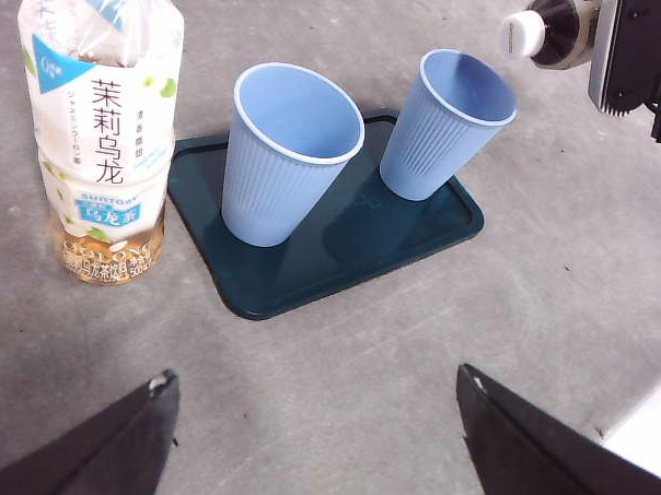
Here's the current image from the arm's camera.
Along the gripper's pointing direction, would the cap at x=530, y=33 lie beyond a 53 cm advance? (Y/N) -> N
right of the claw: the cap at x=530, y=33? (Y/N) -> Y
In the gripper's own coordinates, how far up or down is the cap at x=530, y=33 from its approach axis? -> 9.8 cm up
